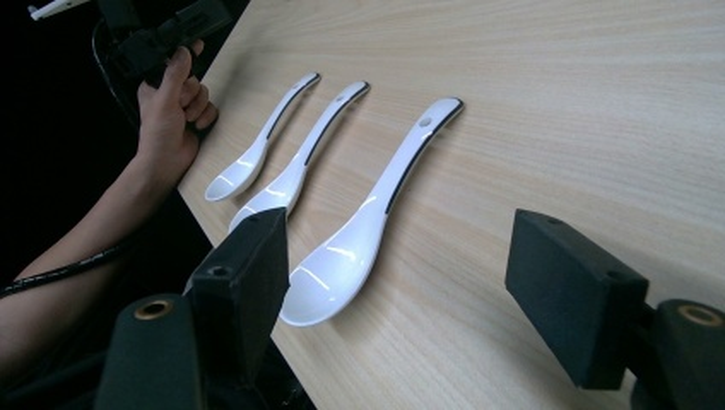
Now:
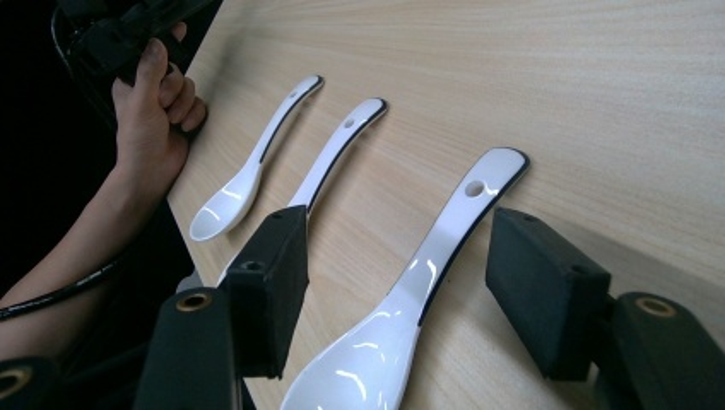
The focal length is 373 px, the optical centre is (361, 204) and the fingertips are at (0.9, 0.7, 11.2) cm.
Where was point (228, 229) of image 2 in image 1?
[235, 195]
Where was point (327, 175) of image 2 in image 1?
[320, 139]
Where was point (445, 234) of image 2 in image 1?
[403, 154]
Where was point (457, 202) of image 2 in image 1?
[412, 133]
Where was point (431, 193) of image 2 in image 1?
[398, 138]
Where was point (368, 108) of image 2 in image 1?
[354, 87]
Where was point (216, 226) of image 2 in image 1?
[228, 189]
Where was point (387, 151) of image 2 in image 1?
[368, 116]
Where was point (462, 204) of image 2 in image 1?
[416, 134]
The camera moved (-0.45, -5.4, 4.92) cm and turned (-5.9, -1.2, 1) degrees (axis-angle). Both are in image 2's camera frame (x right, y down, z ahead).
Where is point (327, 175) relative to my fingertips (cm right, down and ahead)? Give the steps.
Match in image 1: (320, 139)
Lens distortion: small
Without the rotation = (320, 139) rotated by (5.9, 1.2, -1) degrees = (326, 99)
Disparity in y = 99 - 175 = -76 px
Pixels from centre = 99 - 204 = -105 px
Depth = (focal length × move down - pixels from centre × move ahead) / disparity = (373 × (-5.4) - (-105) × 4.92) / (-76) = (-2014.2 - (-516.6)) / (-76) = -1497.6 / (-76) = 19.7 cm
Right of the camera = (x - centre x) × depth / focal length = (327 - 361) × 19.7 / 373 = -1.8 cm
Down from the camera = (y - centre y) × depth / focal length = (175 - 204) × 19.7 / 373 = -1.5 cm
From the fingertips = (right, down, depth) - fingertips = (-1.8, -1.5, 19.7) - (0.9, 0.7, 11.2) = (-2.7, -2.2, 8.5) cm
Would the fingertips close on that exact spot? no
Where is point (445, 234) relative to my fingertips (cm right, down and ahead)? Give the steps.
Match in image 1: (403, 154)
Lens distortion: small
Without the rotation = (403, 154) rotated by (5.9, 1.2, -1) degrees = (411, 113)
Disparity in y = 113 - 234 = -121 px
Pixels from centre = 113 - 204 = -91 px
Depth = (focal length × move down - pixels from centre × move ahead) / disparity = (373 × (-5.4) - (-91) × 4.92) / (-121) = (-2014.2 - (-447.72)) / (-121) = -1566.48 / (-121) = 12.9 cm
Right of the camera = (x - centre x) × depth / focal length = (445 - 361) × 12.9 / 373 = 2.9 cm
Down from the camera = (y - centre y) × depth / focal length = (234 - 204) × 12.9 / 373 = 1.0 cm
From the fingertips = (right, down, depth) - fingertips = (2.9, 1.0, 12.9) - (0.9, 0.7, 11.2) = (2.0, 0.3, 1.7) cm
Would the fingertips close on that exact spot? maybe
